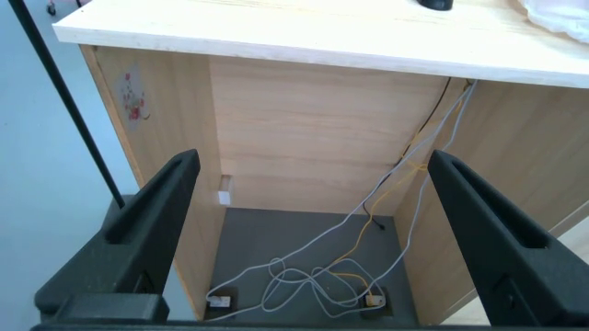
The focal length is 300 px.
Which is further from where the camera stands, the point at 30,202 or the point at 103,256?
the point at 30,202

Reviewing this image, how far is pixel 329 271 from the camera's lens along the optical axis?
1.153m

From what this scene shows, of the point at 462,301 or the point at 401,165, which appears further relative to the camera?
the point at 401,165

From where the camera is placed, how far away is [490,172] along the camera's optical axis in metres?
0.778

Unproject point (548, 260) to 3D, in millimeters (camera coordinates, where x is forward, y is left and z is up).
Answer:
(81, -66, -22)

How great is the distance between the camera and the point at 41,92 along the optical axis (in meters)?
1.591

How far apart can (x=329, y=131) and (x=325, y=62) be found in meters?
0.683

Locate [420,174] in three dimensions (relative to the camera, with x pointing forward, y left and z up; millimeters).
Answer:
(1119, -452, -4)

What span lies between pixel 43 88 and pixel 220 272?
1.385 meters

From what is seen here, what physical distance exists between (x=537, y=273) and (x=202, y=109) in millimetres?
813

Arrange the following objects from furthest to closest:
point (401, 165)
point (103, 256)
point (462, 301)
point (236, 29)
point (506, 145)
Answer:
1. point (401, 165)
2. point (462, 301)
3. point (506, 145)
4. point (236, 29)
5. point (103, 256)

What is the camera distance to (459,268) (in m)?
0.878

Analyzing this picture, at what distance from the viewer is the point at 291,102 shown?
93.1 cm

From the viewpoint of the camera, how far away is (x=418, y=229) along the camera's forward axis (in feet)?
3.654

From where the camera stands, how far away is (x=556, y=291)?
7.2 centimetres

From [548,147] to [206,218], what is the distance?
86.6 centimetres

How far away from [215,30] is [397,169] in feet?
3.043

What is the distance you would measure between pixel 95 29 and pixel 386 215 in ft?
3.973

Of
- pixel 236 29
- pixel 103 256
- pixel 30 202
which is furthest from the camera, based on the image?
pixel 30 202

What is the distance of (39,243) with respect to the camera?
1.160 metres

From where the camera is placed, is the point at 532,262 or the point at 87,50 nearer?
the point at 532,262

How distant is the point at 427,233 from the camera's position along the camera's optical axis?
3.458ft

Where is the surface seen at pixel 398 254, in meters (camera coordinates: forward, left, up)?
(1.222, -0.410, -0.318)
